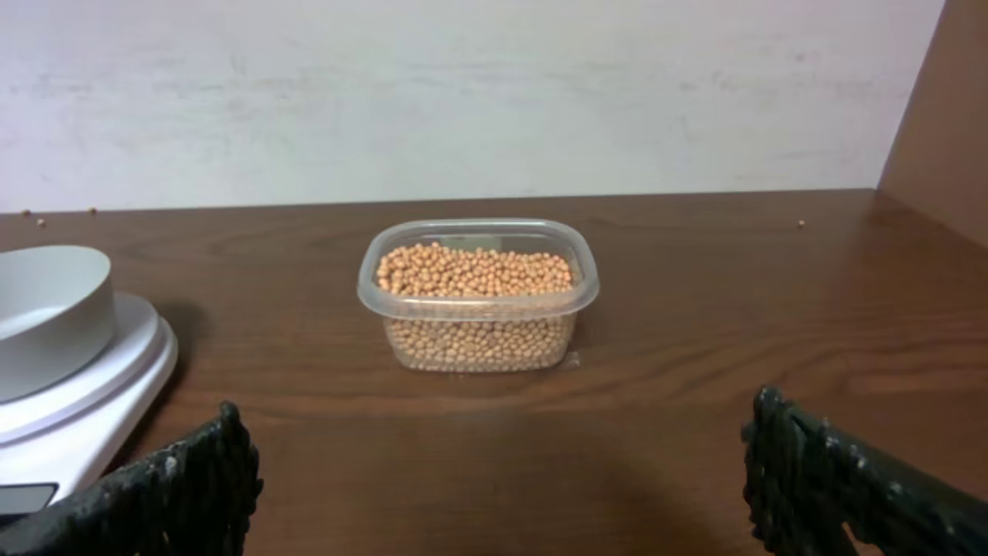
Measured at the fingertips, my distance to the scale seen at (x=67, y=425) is 12.2 inches.
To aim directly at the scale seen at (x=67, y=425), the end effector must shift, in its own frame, down.
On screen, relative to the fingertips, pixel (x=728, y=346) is higher.
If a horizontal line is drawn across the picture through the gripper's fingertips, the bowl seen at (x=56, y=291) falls above it.
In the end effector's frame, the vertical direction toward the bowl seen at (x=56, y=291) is down.
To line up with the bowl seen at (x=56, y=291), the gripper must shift left.
